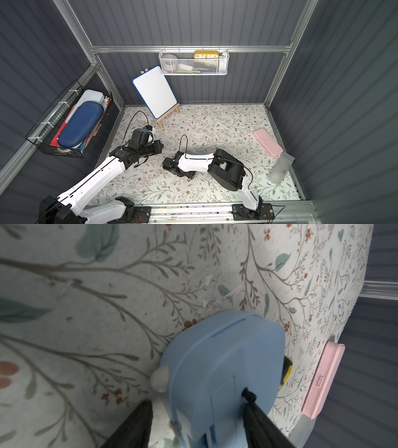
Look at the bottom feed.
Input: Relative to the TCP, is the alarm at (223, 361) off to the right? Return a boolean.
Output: true
